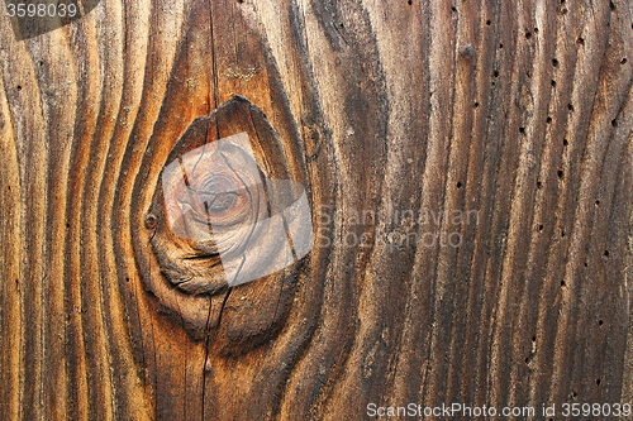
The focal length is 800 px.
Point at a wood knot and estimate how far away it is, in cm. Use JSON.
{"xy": [227, 226], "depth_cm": 26.3}
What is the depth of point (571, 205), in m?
0.28
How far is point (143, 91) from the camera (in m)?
0.27
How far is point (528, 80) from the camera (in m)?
0.28
